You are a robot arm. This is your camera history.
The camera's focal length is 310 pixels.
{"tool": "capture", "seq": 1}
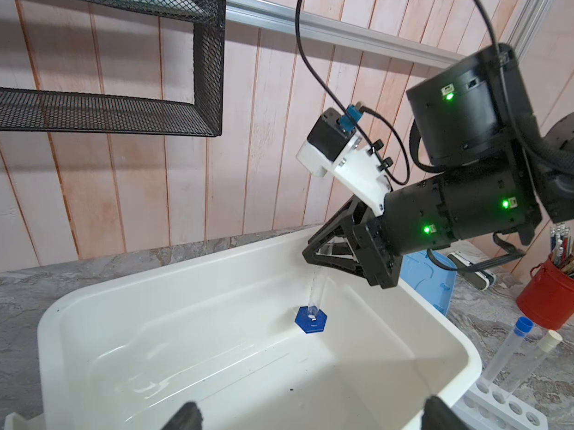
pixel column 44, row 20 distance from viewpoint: 15.5 inches.
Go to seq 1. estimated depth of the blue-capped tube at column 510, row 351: 13.9 inches.
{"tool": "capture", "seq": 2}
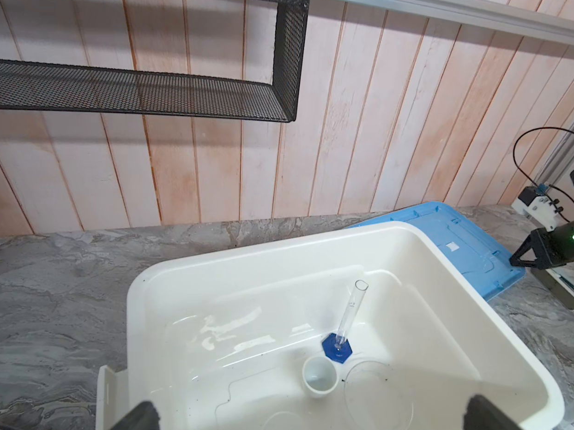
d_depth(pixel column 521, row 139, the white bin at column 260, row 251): 14.2 inches.
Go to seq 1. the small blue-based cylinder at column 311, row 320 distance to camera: 16.0 inches.
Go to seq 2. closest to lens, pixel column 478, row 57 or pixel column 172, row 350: Pixel column 172, row 350.
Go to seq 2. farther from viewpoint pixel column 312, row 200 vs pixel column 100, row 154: Pixel column 312, row 200.
